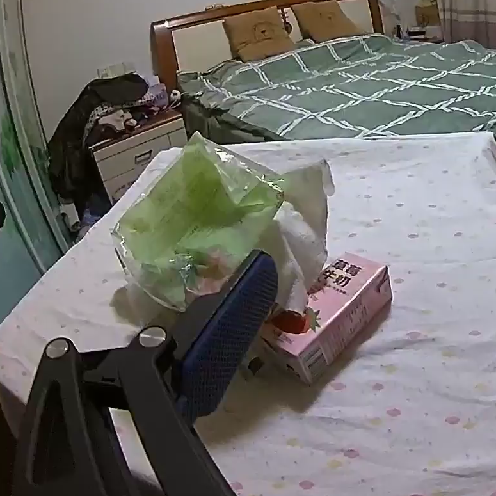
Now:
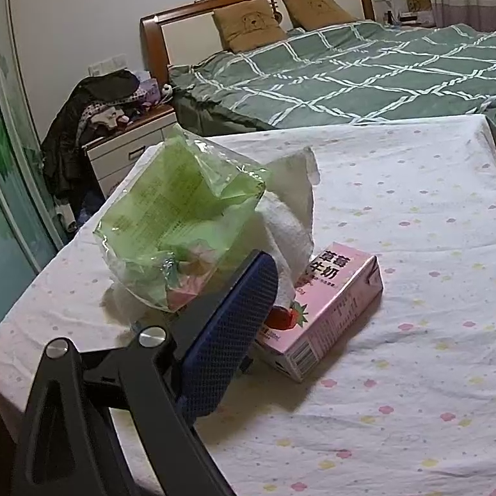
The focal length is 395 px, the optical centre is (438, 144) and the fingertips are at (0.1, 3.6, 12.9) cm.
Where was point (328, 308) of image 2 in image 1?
[339, 315]
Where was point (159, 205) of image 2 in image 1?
[176, 210]
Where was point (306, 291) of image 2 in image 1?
[318, 298]
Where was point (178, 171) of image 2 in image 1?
[197, 178]
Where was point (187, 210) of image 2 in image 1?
[205, 216]
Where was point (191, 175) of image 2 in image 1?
[209, 182]
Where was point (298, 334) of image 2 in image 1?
[311, 338]
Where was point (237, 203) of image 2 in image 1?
[256, 211]
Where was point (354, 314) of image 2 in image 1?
[364, 321]
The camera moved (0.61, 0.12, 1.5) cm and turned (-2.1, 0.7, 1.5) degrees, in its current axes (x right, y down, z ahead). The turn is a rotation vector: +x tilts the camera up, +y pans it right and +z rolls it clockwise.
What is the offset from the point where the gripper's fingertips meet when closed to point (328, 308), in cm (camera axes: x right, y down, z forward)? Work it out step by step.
In image 1: (339, 315)
Lens distortion: too large to triangulate
Depth by eye ≈ 26.8 cm
Right of the camera ≈ -8.3 cm
Down from the camera ≈ 12.3 cm
From the fingertips = (right, down, depth) − fingertips = (-8.3, 12.3, 26.8) − (0.1, 3.6, 12.9) = (-8.4, 8.7, 13.9) cm
Would closing now pinch that exact spot? no
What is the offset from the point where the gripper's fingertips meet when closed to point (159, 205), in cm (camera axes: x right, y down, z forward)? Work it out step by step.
In image 1: (176, 210)
Lens distortion: too large to triangulate
Depth by eye ≈ 26.4 cm
Right of the camera ≈ -23.3 cm
Down from the camera ≈ 5.1 cm
From the fingertips = (right, down, depth) − fingertips = (-23.3, 5.1, 26.4) − (0.1, 3.6, 12.9) = (-23.4, 1.5, 13.5) cm
Would closing now pinch that exact spot? no
